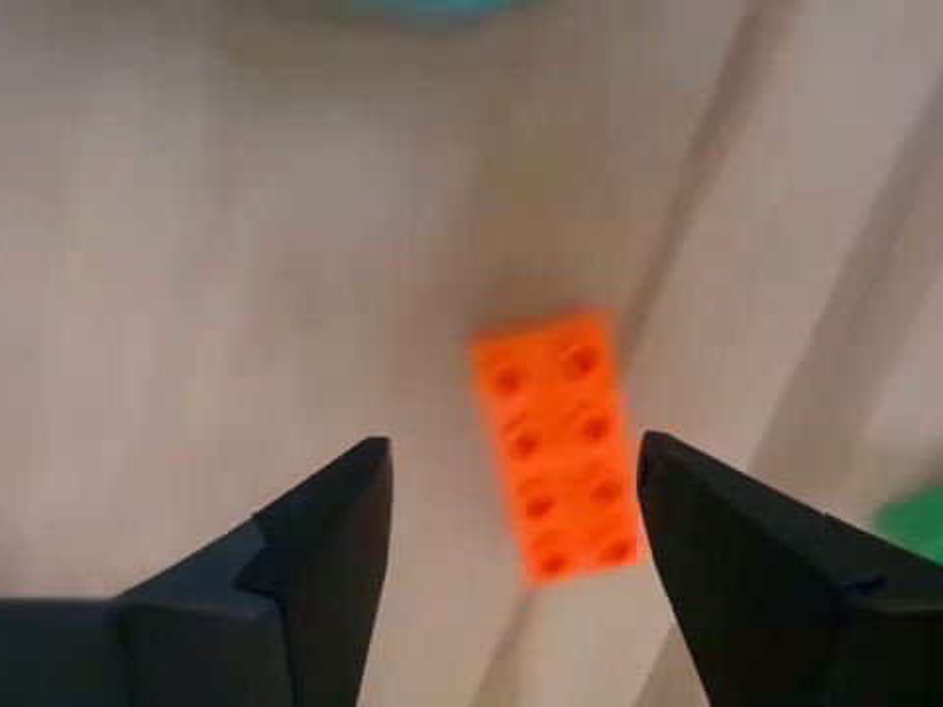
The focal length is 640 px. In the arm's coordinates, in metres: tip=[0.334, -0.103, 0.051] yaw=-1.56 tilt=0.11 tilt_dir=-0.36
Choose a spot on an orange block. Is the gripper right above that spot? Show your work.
Orange block: at (556, 450)
Going straight down, the gripper lands at: (494, 412)
Offset right in the picture ≈ 0.014 m
Offset up in the picture ≈ -0.009 m
Picture right, in the arm's axes = (cos(yaw), sin(yaw)) = (cos(-1.56), sin(-1.56)) = (0.011, -1.000)
Picture up, in the arm's axes = (-sin(yaw), cos(yaw)) = (1.000, 0.011)
Move = offset right × picture right + offset up × picture up = 0.014 × (0.011, -1.000) + (-0.009) × (1.000, 0.011) = (-0.009, -0.014) m
Goal = tip + move = (0.334, -0.103) + (-0.009, -0.014) = (0.325, -0.117) m
Distance to move = √((-0.009)² + (-0.014)²) = 0.017 m
Lined up (within 0.02 m)? 0.017 < 0.02, so yes
